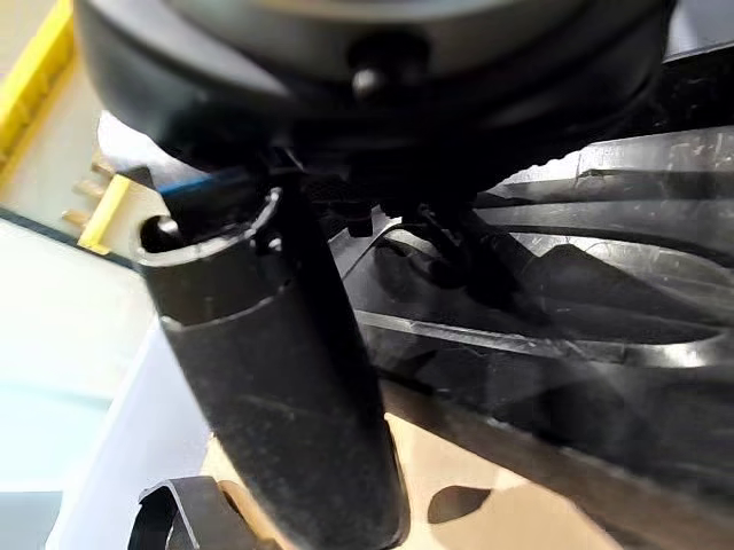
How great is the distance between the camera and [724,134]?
0.080 metres

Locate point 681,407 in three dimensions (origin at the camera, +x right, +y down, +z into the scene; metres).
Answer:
(0.070, 0.026, 0.076)

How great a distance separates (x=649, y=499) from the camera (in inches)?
2.55

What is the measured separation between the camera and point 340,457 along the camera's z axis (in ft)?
0.216

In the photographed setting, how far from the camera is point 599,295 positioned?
0.257ft

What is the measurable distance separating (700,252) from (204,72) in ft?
0.308

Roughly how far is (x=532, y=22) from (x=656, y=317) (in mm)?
61

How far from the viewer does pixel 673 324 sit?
0.067m

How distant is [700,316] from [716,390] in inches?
0.53

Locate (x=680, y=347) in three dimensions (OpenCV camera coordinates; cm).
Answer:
(6.0, 1.1, 6.5)

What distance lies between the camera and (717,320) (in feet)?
0.203

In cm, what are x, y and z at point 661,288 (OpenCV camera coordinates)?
(6.1, 0.0, 7.1)

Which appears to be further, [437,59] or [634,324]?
[634,324]

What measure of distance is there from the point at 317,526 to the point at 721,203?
106 millimetres

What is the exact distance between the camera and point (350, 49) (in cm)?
4.2

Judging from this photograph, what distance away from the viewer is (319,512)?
0.070 m

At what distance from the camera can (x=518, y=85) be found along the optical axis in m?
0.049

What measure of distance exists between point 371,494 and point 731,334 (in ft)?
0.315

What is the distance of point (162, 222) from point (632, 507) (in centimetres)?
10.3
